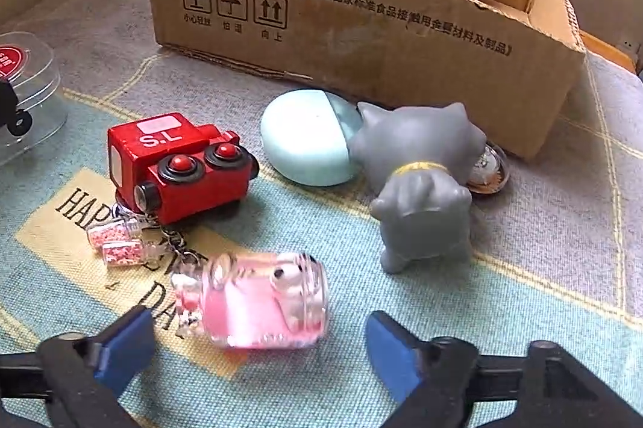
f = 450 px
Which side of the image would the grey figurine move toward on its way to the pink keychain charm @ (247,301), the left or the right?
left

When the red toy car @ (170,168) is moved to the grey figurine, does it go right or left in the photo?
right

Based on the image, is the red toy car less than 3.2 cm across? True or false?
False.

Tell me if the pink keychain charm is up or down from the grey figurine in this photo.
down

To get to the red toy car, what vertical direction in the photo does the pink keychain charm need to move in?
up

